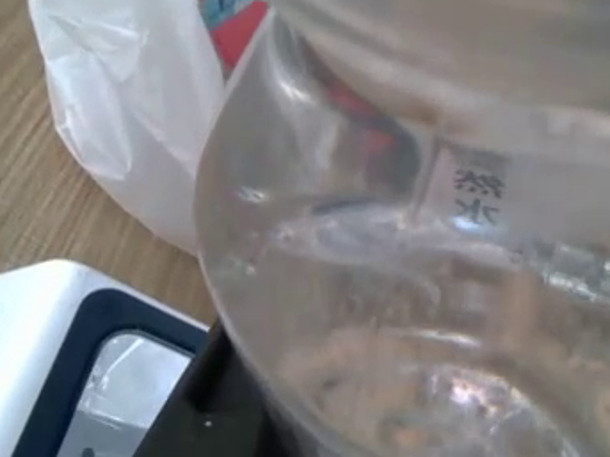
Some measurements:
the point at (176, 139)–the point at (136, 331) distance (centimetres):
8.2
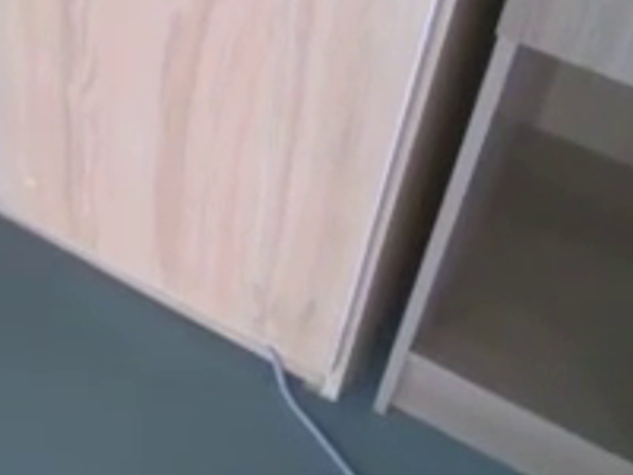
the point at (454, 448)–the point at (299, 248) distance (centimetres):
29.7
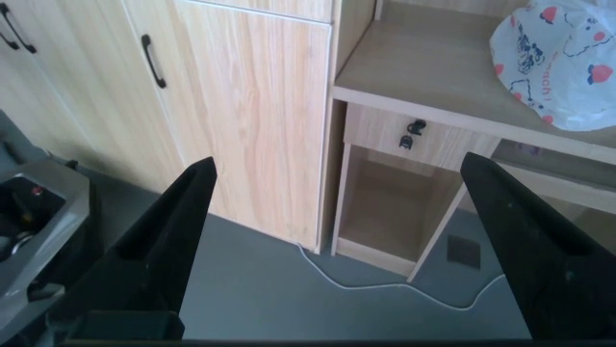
the point at (78, 222)–the point at (606, 210) distance (centimetres):
120.5
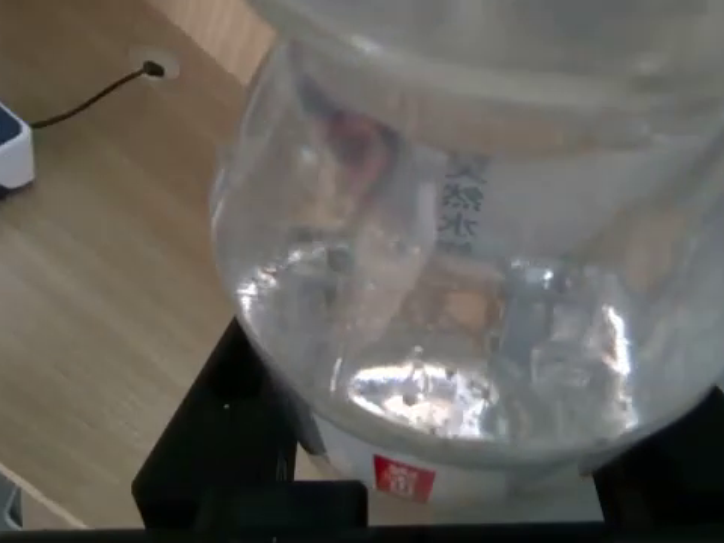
the point at (30, 433)–the point at (58, 44) distance (centimetres):
36.8
